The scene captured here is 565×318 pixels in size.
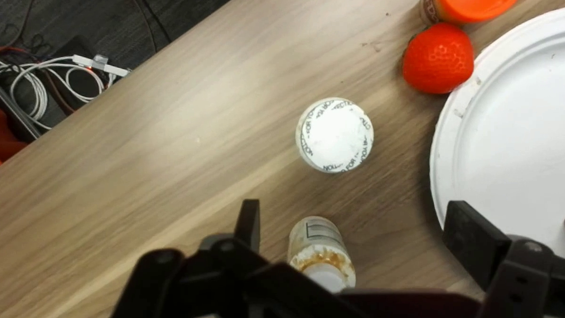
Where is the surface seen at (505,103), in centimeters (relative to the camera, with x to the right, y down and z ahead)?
(16.7, -4.1, 25.8)

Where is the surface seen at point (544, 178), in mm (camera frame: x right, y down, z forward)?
(200, 15, 261)

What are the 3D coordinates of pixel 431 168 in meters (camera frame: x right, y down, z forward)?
(0.108, 0.007, 0.249)

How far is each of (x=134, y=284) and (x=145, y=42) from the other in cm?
144.6

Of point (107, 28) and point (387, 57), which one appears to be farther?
point (107, 28)

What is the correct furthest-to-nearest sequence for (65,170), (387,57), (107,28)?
(107,28) > (65,170) > (387,57)

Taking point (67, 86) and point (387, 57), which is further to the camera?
point (67, 86)

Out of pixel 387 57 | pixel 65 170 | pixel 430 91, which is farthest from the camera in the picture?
pixel 65 170

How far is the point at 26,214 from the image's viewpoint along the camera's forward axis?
0.292 m

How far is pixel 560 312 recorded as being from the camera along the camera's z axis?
111mm

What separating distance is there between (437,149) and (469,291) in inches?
4.85

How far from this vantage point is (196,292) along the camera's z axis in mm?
111

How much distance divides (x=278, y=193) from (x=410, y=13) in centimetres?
16.9

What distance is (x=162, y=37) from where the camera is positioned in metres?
1.360

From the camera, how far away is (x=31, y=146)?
28.7 centimetres

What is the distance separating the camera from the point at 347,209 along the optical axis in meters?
0.275

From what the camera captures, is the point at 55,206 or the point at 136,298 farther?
the point at 55,206

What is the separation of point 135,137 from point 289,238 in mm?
148

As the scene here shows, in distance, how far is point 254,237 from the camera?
0.422ft

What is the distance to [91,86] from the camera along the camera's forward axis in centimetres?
138.2

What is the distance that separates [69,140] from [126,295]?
24.0 centimetres

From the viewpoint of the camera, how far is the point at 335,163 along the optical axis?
7.45 inches

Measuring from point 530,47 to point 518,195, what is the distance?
0.357ft
